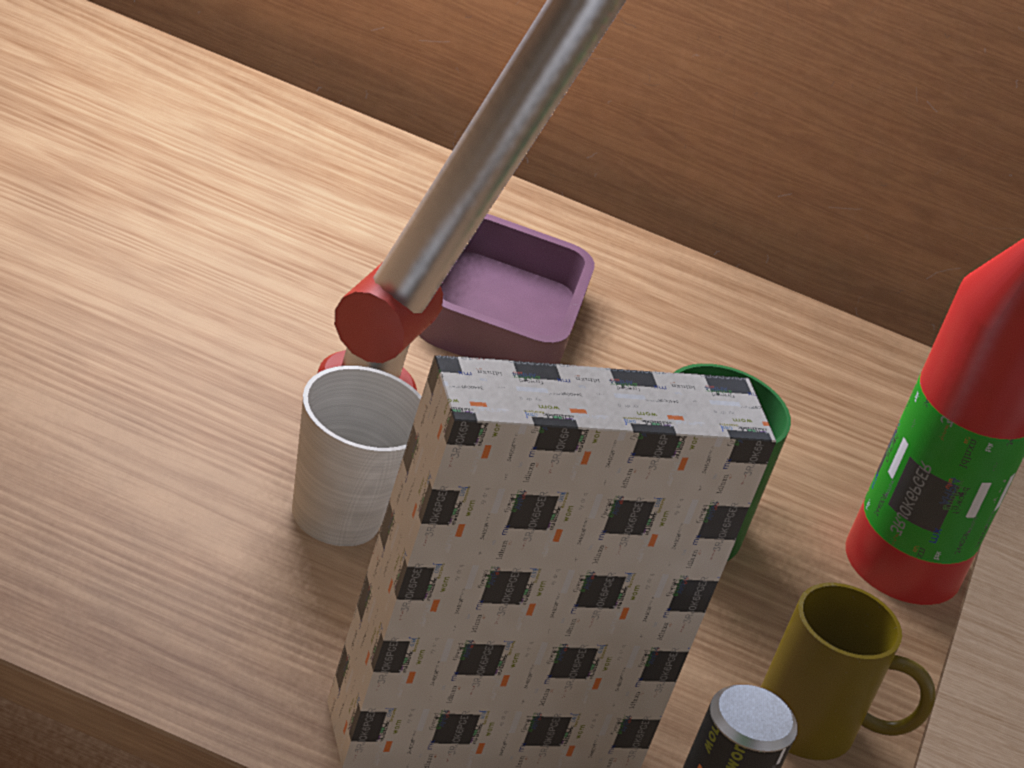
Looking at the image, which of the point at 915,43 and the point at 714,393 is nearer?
the point at 714,393

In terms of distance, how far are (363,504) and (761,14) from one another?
59.7 centimetres

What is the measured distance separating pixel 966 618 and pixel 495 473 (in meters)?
1.82

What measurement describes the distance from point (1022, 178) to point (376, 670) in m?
0.80

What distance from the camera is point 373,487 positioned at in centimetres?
175.9

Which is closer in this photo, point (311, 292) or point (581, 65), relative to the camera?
point (581, 65)

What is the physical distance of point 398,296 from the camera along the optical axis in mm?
1821

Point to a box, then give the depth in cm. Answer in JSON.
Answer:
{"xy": [544, 564], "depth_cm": 156.1}

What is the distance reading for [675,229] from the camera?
7.413ft

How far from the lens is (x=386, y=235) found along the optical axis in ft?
6.88

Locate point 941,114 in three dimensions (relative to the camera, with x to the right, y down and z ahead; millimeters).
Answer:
(339, -213, 2130)

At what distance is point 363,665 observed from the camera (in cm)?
160.8

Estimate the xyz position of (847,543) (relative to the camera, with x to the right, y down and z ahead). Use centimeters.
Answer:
(24.1, 11.4, 193.7)

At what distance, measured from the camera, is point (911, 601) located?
1908mm

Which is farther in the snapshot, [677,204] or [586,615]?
[677,204]

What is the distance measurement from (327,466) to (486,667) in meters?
0.21

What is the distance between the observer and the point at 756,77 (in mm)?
2163

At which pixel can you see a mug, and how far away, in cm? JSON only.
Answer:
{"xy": [841, 669], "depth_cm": 170.6}

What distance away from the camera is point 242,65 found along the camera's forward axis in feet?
7.34
